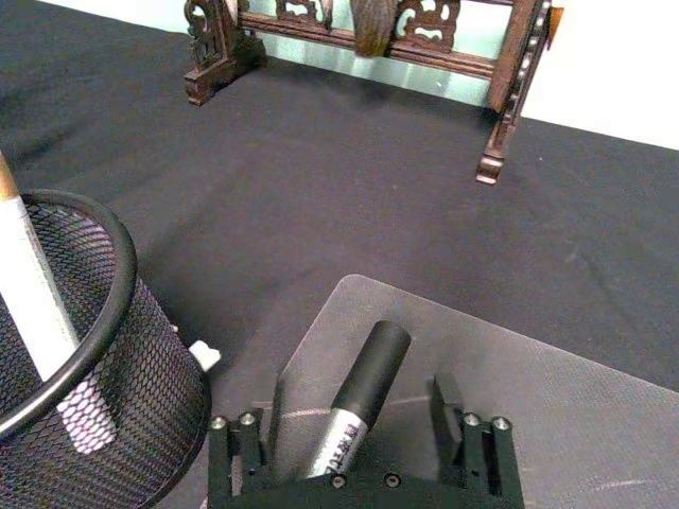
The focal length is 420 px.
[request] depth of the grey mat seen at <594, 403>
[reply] 7.2 inches.
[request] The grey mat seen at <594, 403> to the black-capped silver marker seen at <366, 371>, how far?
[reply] 4.0 inches.
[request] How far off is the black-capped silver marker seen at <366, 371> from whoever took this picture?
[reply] 7.0 inches.
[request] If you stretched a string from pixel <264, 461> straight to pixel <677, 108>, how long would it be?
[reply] 13.6 inches.
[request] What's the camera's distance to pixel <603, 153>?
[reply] 11.9 inches.
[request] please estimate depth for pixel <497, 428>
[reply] 5.3 inches.
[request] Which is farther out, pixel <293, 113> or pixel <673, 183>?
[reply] Pixel <293, 113>.
